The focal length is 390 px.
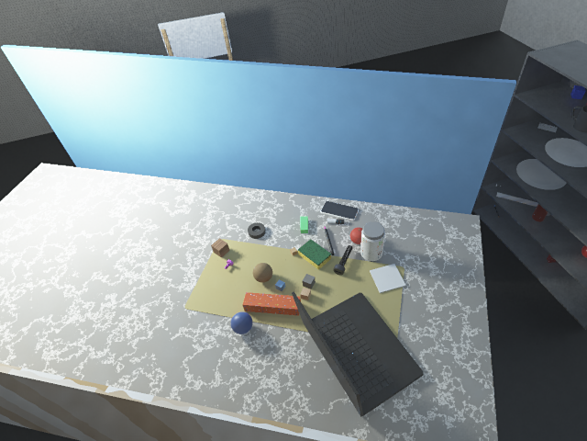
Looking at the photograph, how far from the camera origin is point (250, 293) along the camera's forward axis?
1290 mm

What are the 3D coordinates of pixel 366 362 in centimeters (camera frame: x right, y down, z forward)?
(21.1, 40.9, 112.4)

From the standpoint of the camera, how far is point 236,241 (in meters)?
1.501

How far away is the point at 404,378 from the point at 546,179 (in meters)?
1.479

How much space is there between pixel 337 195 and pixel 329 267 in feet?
1.738

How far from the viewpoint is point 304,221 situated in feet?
4.955

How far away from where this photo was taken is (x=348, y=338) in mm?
1179

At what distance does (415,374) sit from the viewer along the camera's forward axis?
1.087 meters

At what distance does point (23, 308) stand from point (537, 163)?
237.4 centimetres

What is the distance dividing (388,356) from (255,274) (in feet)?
1.630

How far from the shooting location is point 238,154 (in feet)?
5.889

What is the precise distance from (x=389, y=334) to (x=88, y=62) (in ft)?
5.042

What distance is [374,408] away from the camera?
41.23 inches

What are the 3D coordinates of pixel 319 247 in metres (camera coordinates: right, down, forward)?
(0.094, 0.097, 1.404)

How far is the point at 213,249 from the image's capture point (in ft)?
4.767

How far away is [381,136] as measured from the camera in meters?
1.524

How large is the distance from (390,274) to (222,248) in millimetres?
597

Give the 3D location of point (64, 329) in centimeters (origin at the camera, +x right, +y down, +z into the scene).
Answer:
(-72.1, 34.5, 131.9)
